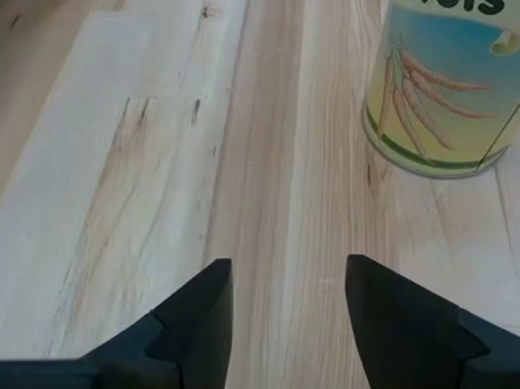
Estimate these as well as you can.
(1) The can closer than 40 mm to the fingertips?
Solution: no
